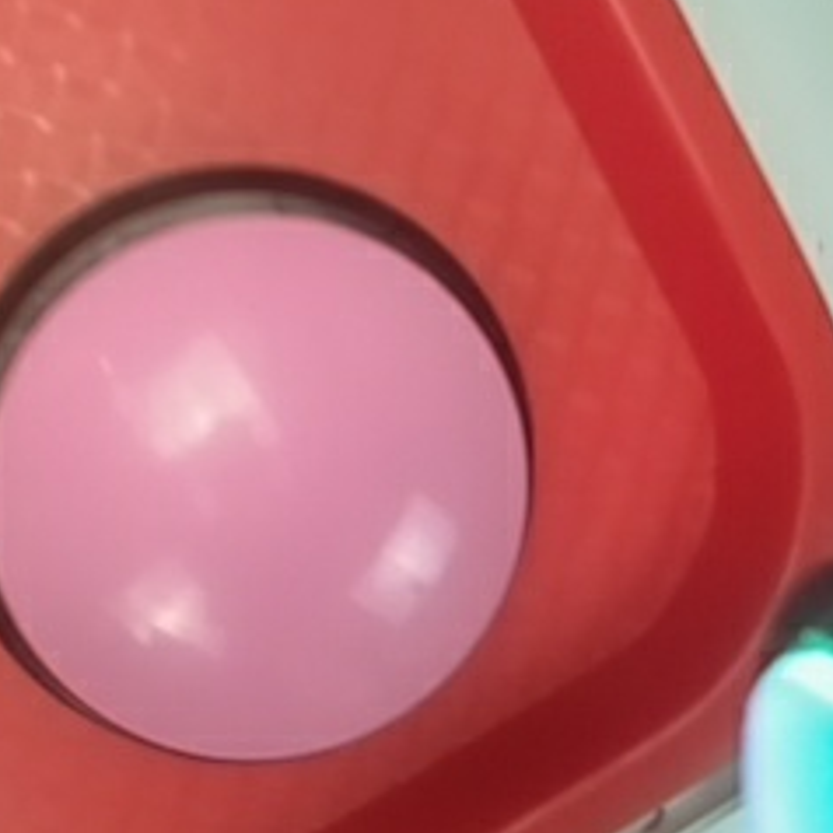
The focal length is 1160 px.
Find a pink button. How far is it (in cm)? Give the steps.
Pixel: (250, 467)
Opposite edges: (239, 173), (239, 761)
Size in the image = 761 - 173 = 588 px
Actual size ≈ 7.8 cm
Distance from the camera = focal length * actual size / size in the image = 1160 * 7.8 / 588 = 15.4 cm
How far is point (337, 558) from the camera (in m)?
0.148
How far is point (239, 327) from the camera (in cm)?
14.6
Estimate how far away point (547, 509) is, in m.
0.190
